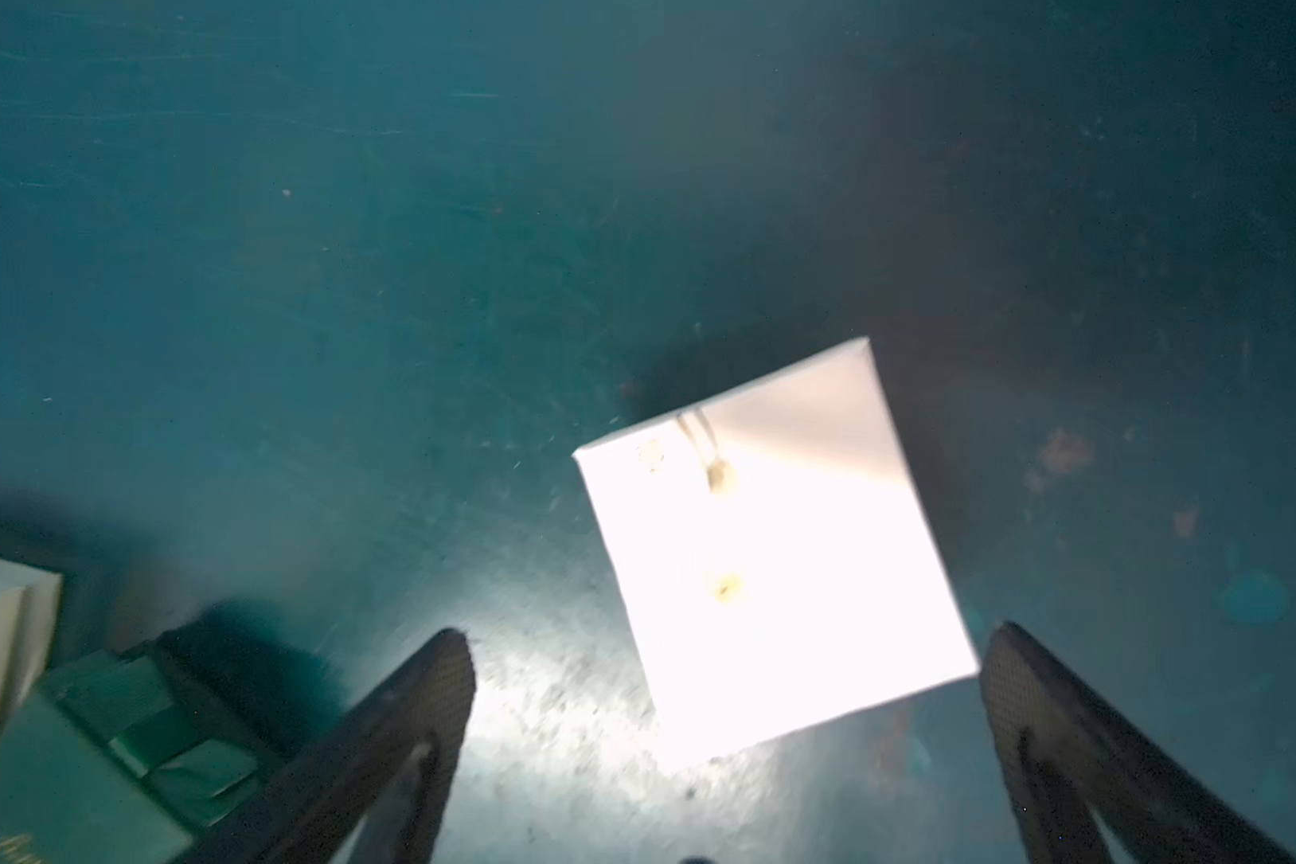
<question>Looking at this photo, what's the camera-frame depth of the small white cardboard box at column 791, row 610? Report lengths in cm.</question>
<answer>14.8 centimetres</answer>
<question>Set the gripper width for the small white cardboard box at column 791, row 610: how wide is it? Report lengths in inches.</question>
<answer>3.4 inches</answer>
